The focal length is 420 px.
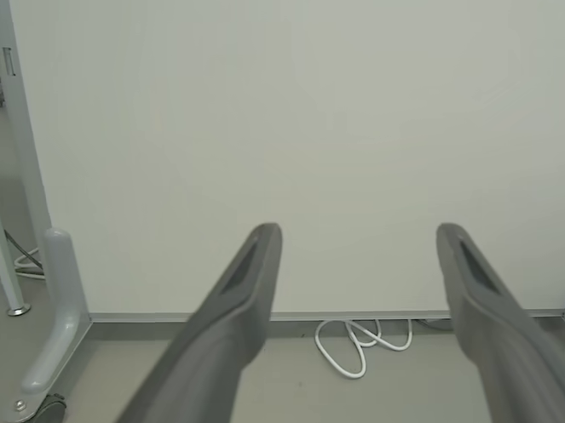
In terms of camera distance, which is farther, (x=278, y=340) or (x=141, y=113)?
(x=278, y=340)

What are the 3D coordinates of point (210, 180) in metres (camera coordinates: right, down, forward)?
(-0.107, -0.049, 0.678)

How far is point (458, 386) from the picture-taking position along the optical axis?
70.9 cm

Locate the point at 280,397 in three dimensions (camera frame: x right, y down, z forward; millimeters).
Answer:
(-1, 314, 717)

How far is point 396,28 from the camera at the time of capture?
55.9 cm

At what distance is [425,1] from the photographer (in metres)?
0.540

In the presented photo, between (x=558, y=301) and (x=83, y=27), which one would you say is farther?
(x=558, y=301)

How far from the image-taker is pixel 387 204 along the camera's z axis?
680mm

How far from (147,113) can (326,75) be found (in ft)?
0.852

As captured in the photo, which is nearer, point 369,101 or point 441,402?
point 369,101

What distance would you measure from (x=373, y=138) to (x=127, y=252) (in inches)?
17.40

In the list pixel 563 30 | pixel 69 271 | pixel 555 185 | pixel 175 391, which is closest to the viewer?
pixel 175 391

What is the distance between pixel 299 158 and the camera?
25.71 inches

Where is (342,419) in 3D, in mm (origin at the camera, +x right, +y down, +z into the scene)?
(97, 339, 673)

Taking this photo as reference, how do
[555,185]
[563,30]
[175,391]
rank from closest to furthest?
[175,391]
[563,30]
[555,185]

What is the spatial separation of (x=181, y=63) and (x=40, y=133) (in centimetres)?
23.0

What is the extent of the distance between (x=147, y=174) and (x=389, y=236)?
0.396 m

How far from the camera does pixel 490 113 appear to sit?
0.599 metres

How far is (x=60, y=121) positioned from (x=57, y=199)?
126 mm

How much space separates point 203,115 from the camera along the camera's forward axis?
2.078 ft

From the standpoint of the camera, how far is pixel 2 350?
0.843m

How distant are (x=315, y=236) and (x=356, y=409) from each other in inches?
11.76

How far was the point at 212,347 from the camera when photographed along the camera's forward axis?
0.257 feet
